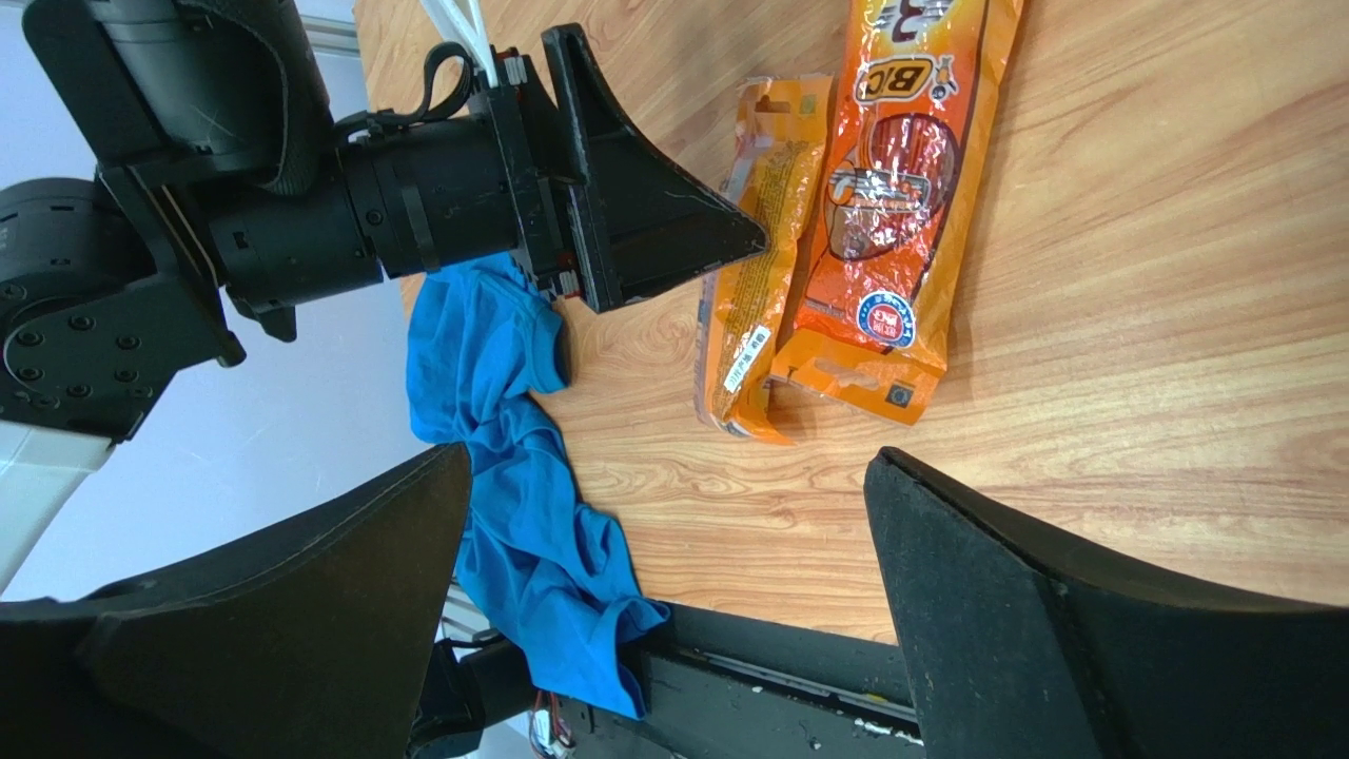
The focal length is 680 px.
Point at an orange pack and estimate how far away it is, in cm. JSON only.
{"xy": [930, 45], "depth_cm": 22.4}
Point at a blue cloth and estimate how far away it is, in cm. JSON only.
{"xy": [545, 565], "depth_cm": 55.2}
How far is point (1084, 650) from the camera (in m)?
0.069
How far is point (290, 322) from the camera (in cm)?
27.0
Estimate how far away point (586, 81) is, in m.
0.232
